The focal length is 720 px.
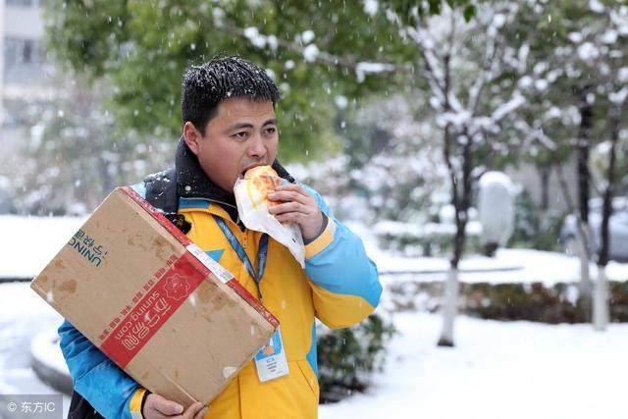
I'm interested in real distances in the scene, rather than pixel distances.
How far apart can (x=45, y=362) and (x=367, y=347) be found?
268cm

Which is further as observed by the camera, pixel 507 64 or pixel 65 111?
pixel 65 111

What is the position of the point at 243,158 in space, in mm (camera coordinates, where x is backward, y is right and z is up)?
(-1827, -178, 130)

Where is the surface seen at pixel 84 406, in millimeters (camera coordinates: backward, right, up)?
(-1831, -583, -502)

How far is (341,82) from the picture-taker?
8.09m

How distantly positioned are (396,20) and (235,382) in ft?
18.5

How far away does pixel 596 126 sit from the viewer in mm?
11469

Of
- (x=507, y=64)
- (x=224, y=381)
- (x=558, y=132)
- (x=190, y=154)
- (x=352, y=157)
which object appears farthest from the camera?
(x=352, y=157)

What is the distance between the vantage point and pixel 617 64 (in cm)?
866

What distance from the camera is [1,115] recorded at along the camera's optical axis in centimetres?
3259

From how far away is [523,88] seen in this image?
8.45 metres

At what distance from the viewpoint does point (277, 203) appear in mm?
1696

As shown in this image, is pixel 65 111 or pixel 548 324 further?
pixel 65 111

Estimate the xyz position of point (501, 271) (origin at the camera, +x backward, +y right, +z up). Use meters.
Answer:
(-14.56, 3.80, -1.25)

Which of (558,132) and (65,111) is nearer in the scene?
(558,132)

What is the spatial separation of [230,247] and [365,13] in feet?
19.1

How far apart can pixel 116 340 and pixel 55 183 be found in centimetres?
2572

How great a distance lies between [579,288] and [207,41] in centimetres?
613

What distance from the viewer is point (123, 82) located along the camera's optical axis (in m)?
9.36

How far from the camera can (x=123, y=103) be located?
9.80 m

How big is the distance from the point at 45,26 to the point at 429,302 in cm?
685

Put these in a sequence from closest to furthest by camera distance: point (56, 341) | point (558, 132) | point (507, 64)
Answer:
1. point (56, 341)
2. point (507, 64)
3. point (558, 132)

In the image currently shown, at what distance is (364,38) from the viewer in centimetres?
775
